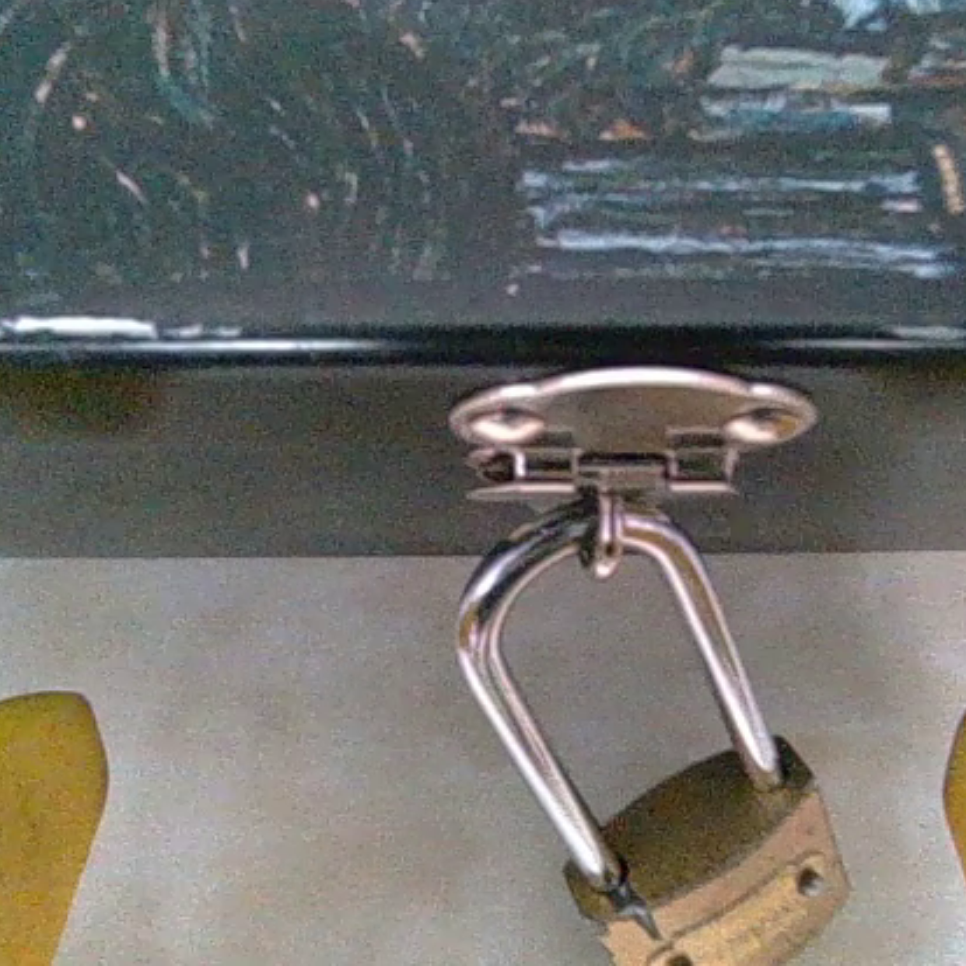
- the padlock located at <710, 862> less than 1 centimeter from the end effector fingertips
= No.
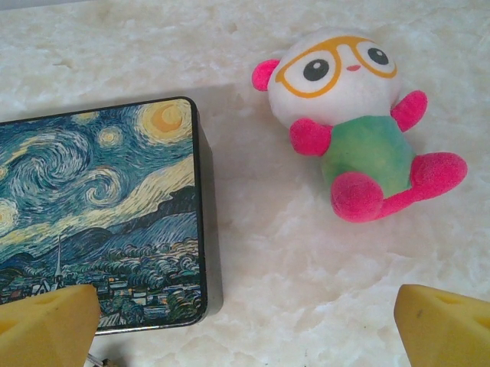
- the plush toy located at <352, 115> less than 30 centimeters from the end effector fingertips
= Yes.
